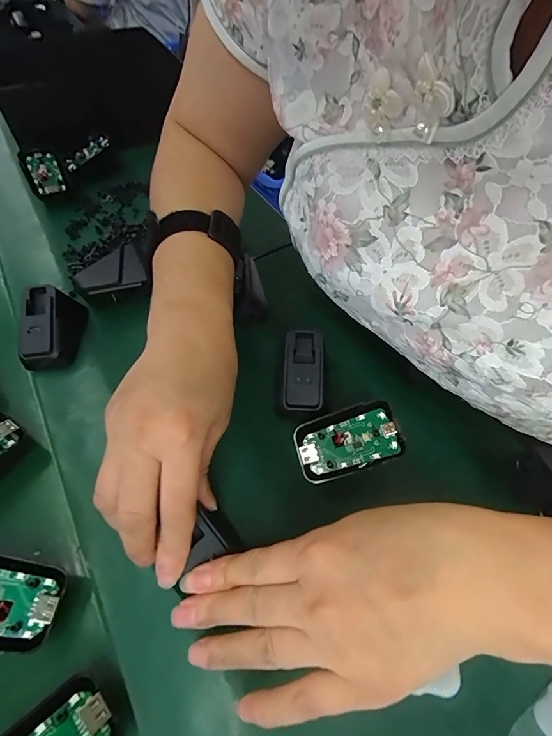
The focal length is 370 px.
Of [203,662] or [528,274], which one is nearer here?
[528,274]

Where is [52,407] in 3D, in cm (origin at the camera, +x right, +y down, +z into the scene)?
(-17.6, 3.1, 29.3)

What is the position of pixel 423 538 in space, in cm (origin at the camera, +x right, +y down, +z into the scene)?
(6.3, 7.3, 16.0)

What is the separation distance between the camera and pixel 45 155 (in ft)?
1.441

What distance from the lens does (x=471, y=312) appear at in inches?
6.33

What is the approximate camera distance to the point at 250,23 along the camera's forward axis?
0.216 meters

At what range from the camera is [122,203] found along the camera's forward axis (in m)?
0.447

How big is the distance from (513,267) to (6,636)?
0.309 metres

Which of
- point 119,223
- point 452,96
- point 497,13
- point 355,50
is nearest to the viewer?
point 497,13

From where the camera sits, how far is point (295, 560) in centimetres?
17.1

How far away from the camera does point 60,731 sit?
0.181 metres

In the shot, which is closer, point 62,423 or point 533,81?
point 533,81

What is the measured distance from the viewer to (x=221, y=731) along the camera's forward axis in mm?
191

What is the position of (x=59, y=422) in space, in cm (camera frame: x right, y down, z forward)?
(-16.7, 4.2, 28.7)

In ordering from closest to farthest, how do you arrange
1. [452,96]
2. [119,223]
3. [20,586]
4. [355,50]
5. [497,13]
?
1. [497,13]
2. [452,96]
3. [355,50]
4. [20,586]
5. [119,223]

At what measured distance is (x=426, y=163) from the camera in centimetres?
17.2

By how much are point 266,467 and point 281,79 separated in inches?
9.66

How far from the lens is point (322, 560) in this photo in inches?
6.41

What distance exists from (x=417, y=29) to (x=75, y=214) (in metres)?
0.407

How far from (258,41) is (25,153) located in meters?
0.355

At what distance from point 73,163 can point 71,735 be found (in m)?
0.527

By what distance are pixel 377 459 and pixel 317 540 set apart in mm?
89

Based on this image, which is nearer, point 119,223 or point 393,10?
point 393,10
